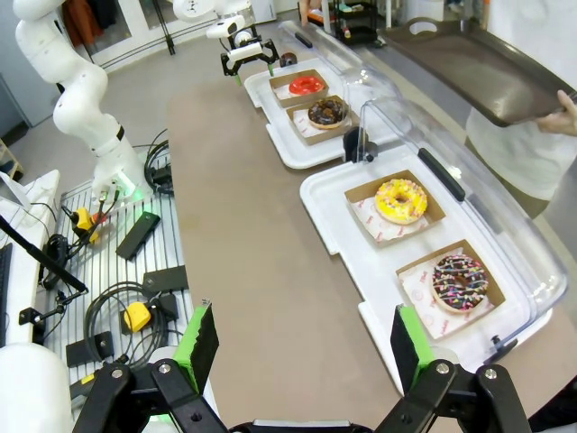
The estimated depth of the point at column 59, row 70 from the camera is 23.0 inches.
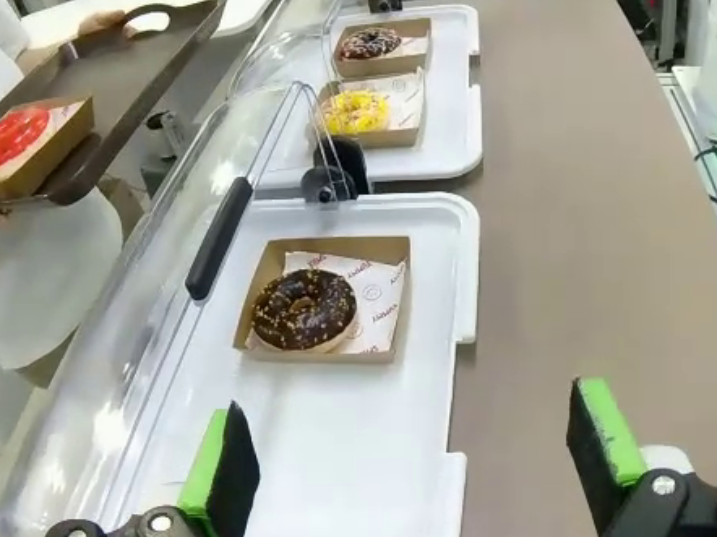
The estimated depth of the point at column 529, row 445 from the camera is 16.6 inches.
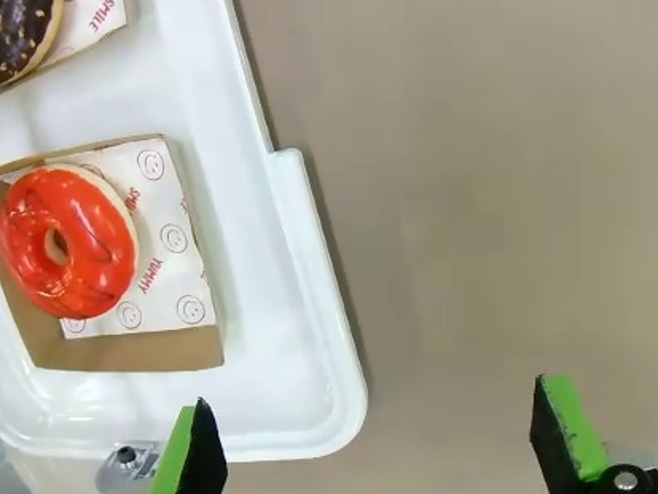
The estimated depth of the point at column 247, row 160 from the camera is 11.6 inches.
